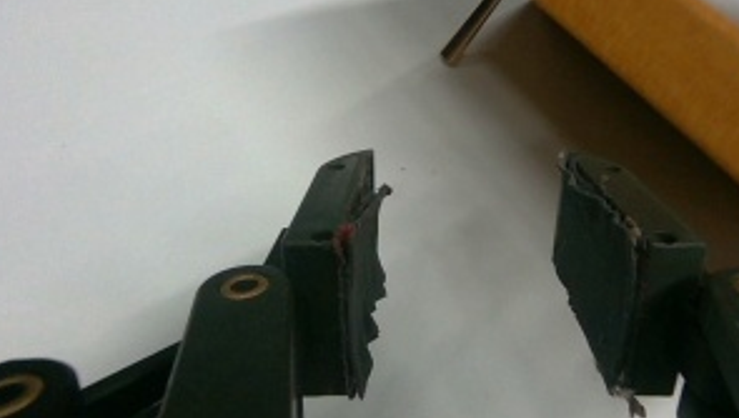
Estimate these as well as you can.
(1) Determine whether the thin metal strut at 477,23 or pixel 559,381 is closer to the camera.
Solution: pixel 559,381
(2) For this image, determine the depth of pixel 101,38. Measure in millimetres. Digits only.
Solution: 195
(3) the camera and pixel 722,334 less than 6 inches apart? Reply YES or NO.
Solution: YES
